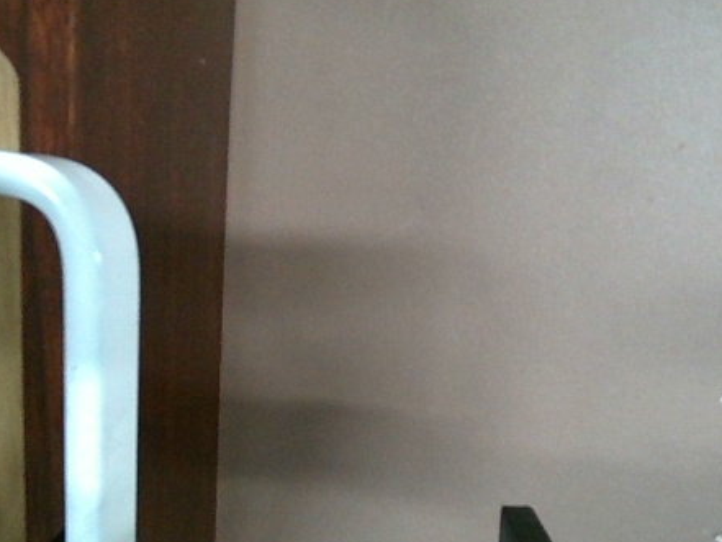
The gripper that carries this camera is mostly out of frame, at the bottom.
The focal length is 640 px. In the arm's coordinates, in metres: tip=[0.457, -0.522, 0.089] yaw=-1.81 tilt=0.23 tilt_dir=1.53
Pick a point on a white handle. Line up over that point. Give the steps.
White handle: pixel (82, 208)
Spot straight below the gripper: (381, 416)
Gap right in the picture ≈ -0.025 m
Gap up in the picture ≈ 0.086 m
Picture right, in the arm's axes = (cos(yaw), sin(yaw)) = (cos(-1.81), sin(-1.81)) = (-0.237, -0.972)
Picture up, in the arm's axes = (-sin(yaw), cos(yaw)) = (0.972, -0.237)
Move = gap right × picture right + gap up × picture up = -0.025 × (-0.237, -0.972) + 0.086 × (0.972, -0.237) = (0.090, 0.004) m
New position = tip + move = (0.457, -0.522) + (0.090, 0.004) = (0.547, -0.518) m
Distance to move = √(0.090² + 0.004²) = 0.090 m
Lined up before moving (within 0.02 m)? 0.090 ≥ 0.02, so no
